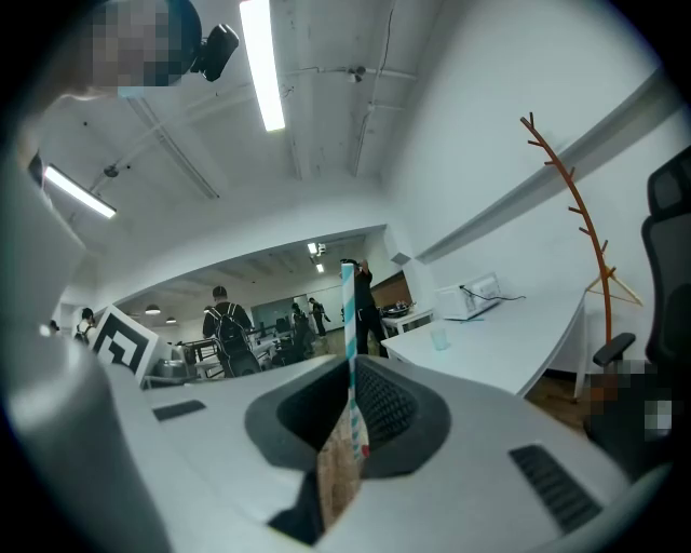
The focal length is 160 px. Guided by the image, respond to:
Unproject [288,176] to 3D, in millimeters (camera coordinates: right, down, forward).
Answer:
(-1057, -1694, 2460)

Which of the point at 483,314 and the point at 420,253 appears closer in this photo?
the point at 483,314

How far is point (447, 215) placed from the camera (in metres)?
1.446

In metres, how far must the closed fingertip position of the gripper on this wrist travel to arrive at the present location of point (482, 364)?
0.639

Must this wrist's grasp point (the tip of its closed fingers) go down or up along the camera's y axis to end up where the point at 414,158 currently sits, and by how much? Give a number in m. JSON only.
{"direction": "up", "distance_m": 1.455}

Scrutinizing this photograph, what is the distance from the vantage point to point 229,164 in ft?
6.067

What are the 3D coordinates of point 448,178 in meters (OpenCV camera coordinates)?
(0.937, -0.914, 1.277)

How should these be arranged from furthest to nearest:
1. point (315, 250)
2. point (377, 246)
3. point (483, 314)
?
point (315, 250), point (377, 246), point (483, 314)

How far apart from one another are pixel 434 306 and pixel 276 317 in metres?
4.610

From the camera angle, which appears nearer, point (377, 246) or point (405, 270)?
point (405, 270)

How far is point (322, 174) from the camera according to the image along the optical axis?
253.5 centimetres

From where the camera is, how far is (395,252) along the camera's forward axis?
2.437 meters

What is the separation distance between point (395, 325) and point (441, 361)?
135.3 cm

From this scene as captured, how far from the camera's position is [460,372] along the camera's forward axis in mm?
459

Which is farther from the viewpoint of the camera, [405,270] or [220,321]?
[405,270]

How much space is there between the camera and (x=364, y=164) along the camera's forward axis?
2.390 meters

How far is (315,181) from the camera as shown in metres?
2.490

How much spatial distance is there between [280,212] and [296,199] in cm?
33.4

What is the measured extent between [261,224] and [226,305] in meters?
1.286

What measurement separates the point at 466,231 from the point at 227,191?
3.628m

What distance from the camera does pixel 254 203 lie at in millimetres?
2307

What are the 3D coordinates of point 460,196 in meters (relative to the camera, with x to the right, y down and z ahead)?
(0.994, -0.709, 1.217)

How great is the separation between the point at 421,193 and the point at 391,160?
880 millimetres

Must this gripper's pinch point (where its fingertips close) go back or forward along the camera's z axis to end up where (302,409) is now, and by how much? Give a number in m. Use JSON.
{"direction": "back", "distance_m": 0.050}

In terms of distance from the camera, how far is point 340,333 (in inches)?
195.77

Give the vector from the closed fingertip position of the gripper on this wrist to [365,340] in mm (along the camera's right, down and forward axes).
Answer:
(238, 941, 2230)

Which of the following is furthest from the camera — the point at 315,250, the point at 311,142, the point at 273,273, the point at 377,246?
the point at 273,273
